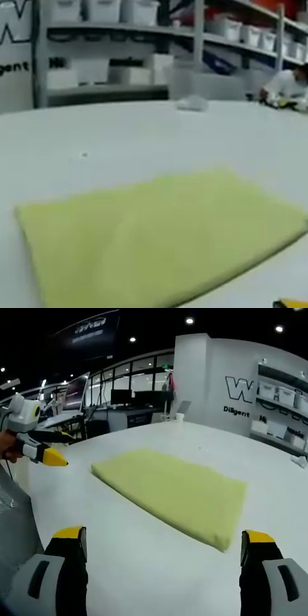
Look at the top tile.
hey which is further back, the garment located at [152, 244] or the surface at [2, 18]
The surface at [2, 18].
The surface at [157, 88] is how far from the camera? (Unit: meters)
2.555 m.
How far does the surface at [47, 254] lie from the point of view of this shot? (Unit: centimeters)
24.2 cm.
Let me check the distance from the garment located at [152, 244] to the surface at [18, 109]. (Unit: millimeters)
2570 mm.
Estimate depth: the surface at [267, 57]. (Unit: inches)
148.3 in.
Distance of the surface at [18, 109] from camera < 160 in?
Yes.
